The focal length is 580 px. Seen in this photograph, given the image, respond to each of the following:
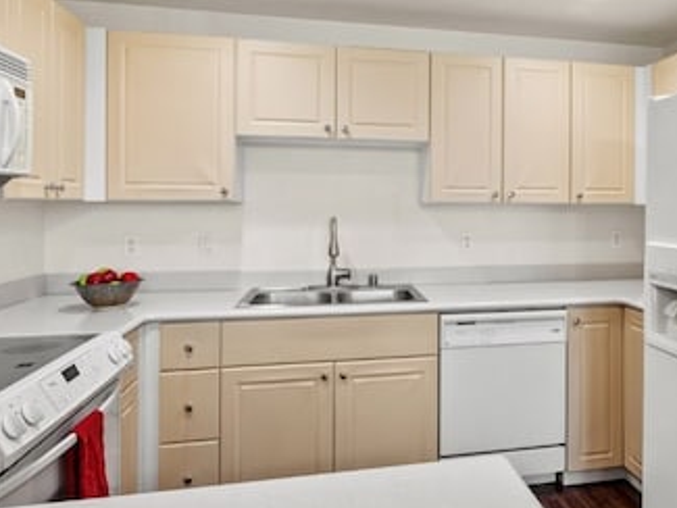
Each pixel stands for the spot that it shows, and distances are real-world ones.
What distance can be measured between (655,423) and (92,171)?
2589 mm

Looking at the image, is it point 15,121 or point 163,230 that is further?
point 163,230

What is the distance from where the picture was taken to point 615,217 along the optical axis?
325 cm

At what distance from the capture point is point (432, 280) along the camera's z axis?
3.23m

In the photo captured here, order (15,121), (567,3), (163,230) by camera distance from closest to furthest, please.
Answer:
1. (15,121)
2. (567,3)
3. (163,230)

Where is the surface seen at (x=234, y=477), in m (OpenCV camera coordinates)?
(-0.39, 0.90, 2.57)

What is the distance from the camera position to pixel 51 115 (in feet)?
8.23

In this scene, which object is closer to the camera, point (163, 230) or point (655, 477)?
point (655, 477)

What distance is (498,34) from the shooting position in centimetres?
313

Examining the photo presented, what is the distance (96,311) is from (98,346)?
26.3 inches

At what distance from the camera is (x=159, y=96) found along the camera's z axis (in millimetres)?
2836

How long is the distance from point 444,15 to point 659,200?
1603 mm

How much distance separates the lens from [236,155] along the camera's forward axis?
2.93 meters

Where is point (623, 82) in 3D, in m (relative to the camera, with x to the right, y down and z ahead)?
(1.58, -0.95, 2.88)

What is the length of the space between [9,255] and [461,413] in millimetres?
2093

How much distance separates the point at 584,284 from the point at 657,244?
131cm

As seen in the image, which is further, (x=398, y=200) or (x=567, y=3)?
(x=398, y=200)

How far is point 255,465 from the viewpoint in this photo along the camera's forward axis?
2.59 m

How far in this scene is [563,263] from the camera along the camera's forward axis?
3.27m

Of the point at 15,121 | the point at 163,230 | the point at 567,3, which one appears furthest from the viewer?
the point at 163,230

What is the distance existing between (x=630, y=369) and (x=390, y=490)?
2112 millimetres

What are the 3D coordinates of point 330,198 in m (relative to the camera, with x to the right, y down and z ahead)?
(-0.02, -0.31, 3.18)

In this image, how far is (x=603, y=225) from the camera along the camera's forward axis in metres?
3.26
